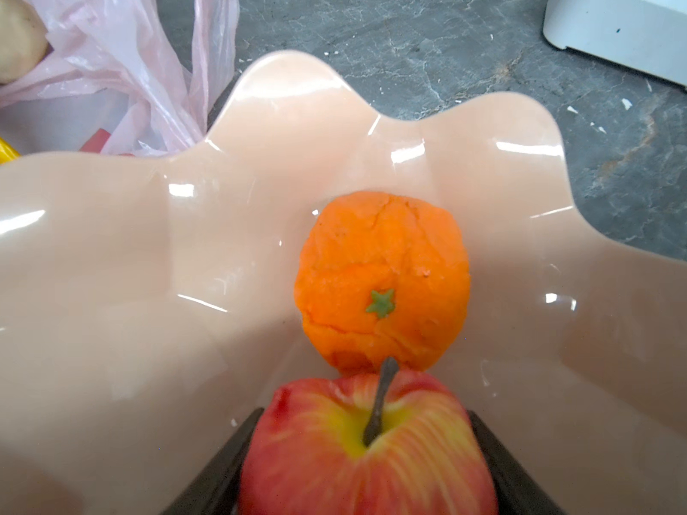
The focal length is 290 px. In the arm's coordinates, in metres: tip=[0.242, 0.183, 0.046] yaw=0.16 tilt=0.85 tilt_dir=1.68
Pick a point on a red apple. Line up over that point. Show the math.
Red apple: at (364, 459)
Where the gripper would land: (363, 422)
Error right in the picture ~ -0.001 m
Error up in the picture ~ -0.003 m
Picture right, in the arm's axes = (cos(yaw), sin(yaw)) = (cos(0.16), sin(0.16)) = (0.987, 0.159)
Picture up, in the arm's axes = (-sin(yaw), cos(yaw)) = (-0.159, 0.987)
Move = error right * picture right + error up * picture up = -0.001 * (0.987, 0.159) + (-0.003) * (-0.159, 0.987) = (-0.001, -0.003) m
New position = tip + move = (0.242, 0.183) + (-0.001, -0.003) = (0.241, 0.180) m
Length of the move = sqrt((-0.001)**2 + (-0.003)**2) = 0.003 m
Already lined up (within 0.02 m)? 0.003 < 0.02, so yes
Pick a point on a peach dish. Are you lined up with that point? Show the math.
Peach dish: at (105, 267)
Where the gripper would land: (363, 422)
Error right in the picture ~ -0.092 m
Error up in the picture ~ 0.048 m
Picture right, in the arm's axes = (cos(yaw), sin(yaw)) = (cos(0.16), sin(0.16)) = (0.987, 0.159)
Picture up, in the arm's axes = (-sin(yaw), cos(yaw)) = (-0.159, 0.987)
Move = error right * picture right + error up * picture up = -0.092 * (0.987, 0.159) + 0.048 * (-0.159, 0.987) = (-0.098, 0.033) m
New position = tip + move = (0.242, 0.183) + (-0.098, 0.033) = (0.144, 0.216) m
Length of the move = sqrt((-0.098)**2 + 0.033**2) = 0.103 m
Lined up (within 0.02 m)? 0.103 >= 0.02, so no
